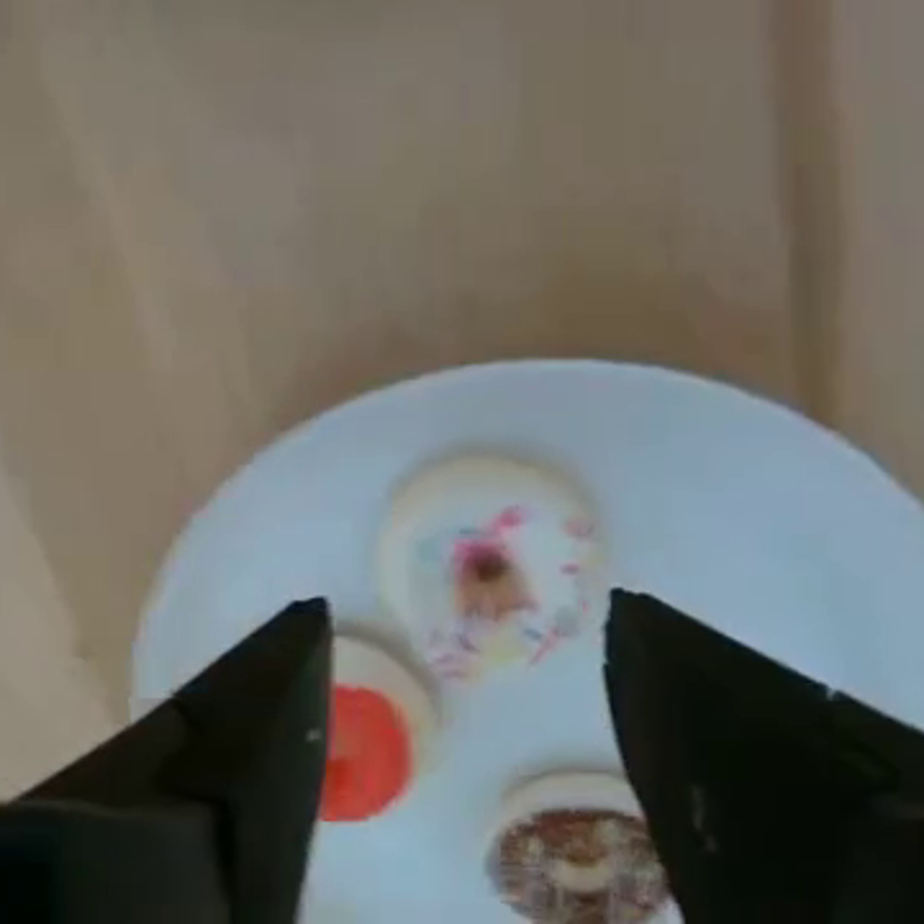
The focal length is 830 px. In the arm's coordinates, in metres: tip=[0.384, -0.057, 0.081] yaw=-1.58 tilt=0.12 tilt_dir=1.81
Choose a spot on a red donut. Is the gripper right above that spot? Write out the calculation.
Red donut: at (370, 748)
Where the gripper would land: (474, 404)
Gap right in the picture ≈ -0.024 m
Gap up in the picture ≈ -0.096 m
Picture right, in the arm's axes = (cos(yaw), sin(yaw)) = (cos(-1.58), sin(-1.58)) = (-0.009, -1.000)
Picture up, in the arm's axes = (-sin(yaw), cos(yaw)) = (1.000, -0.009)
Move = gap right · picture right + gap up · picture up = -0.024 · (-0.009, -1.000) + (-0.096) · (1.000, -0.009) = (-0.096, 0.025) m
Goal = tip + move = (0.384, -0.057) + (-0.096, 0.025) = (0.288, -0.032) m
Length of the move = √((-0.096)² + 0.025²) = 0.099 m
Lined up (within 0.02 m)? 0.099 ≥ 0.02, so no
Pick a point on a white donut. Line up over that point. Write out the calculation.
White donut: at (486, 565)
Where the gripper would land: (474, 404)
Gap right in the picture ≈ 0.005 m
Gap up in the picture ≈ -0.043 m
Picture right, in the arm's axes = (cos(yaw), sin(yaw)) = (cos(-1.58), sin(-1.58)) = (-0.009, -1.000)
Picture up, in the arm's axes = (-sin(yaw), cos(yaw)) = (1.000, -0.009)
Move = gap right · picture right + gap up · picture up = 0.005 · (-0.009, -1.000) + (-0.043) · (1.000, -0.009) = (-0.043, -0.005) m
Goal = tip + move = (0.384, -0.057) + (-0.043, -0.005) = (0.341, -0.062) m
Length of the move = √((-0.043)² + (-0.005)²) = 0.043 m
Lined up before moving (within 0.02 m)? 0.043 ≥ 0.02, so no
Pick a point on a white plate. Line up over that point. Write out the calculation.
White plate: at (840, 578)
Where the gripper would land: (474, 404)
Gap right in the picture ≈ 0.087 m
Gap up in the picture ≈ -0.036 m
Picture right, in the arm's axes = (cos(yaw), sin(yaw)) = (cos(-1.58), sin(-1.58)) = (-0.009, -1.000)
Picture up, in the arm's axes = (-sin(yaw), cos(yaw)) = (1.000, -0.009)
Move = gap right · picture right + gap up · picture up = 0.087 · (-0.009, -1.000) + (-0.036) · (1.000, -0.009) = (-0.037, -0.087) m
Goal = tip + move = (0.384, -0.057) + (-0.037, -0.087) = (0.347, -0.144) m
Length of the move = √((-0.037)² + (-0.087)²) = 0.095 m
Lined up before moving (within 0.02 m)? 0.095 ≥ 0.02, so no
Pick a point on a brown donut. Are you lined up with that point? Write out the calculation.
Brown donut: at (581, 861)
Where the gripper would land: (474, 404)
Gap right in the picture ≈ 0.036 m
Gap up in the picture ≈ -0.132 m
Picture right, in the arm's axes = (cos(yaw), sin(yaw)) = (cos(-1.58), sin(-1.58)) = (-0.009, -1.000)
Picture up, in the arm's axes = (-sin(yaw), cos(yaw)) = (1.000, -0.009)
Move = gap right · picture right + gap up · picture up = 0.036 · (-0.009, -1.000) + (-0.132) · (1.000, -0.009) = (-0.132, -0.035) m
Goal = tip + move = (0.384, -0.057) + (-0.132, -0.035) = (0.252, -0.092) m
Length of the move = √((-0.132)² + (-0.035)²) = 0.137 m
Lined up (within 0.02 m)? 0.137 ≥ 0.02, so no
